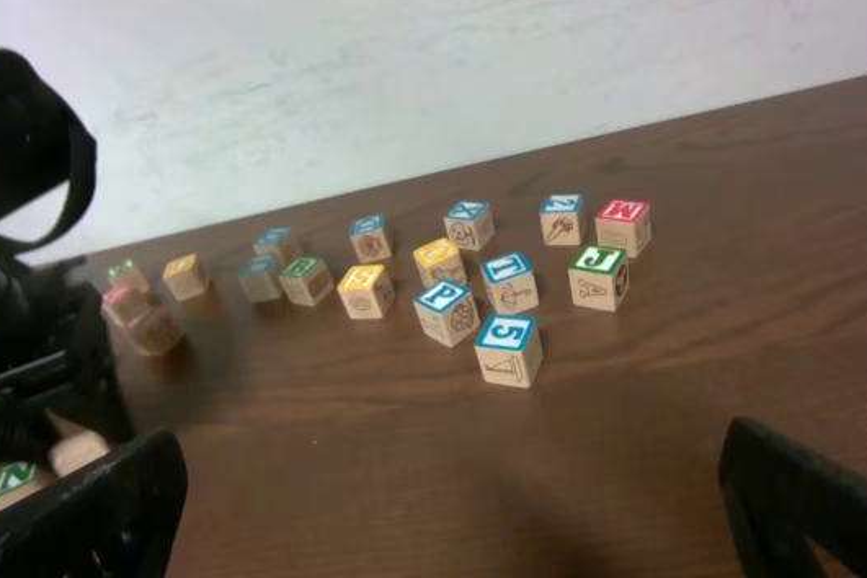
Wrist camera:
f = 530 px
Query: To lose sight of the red-rimmed cube at pixel [622, 219] as quickly as possible by panning, which way should the camera go, left or right?
Result: Left
Query: Reading the camera's view from left to right, is the gripper reached before the red-rimmed cube at pixel [622, 219]?
Result: Yes
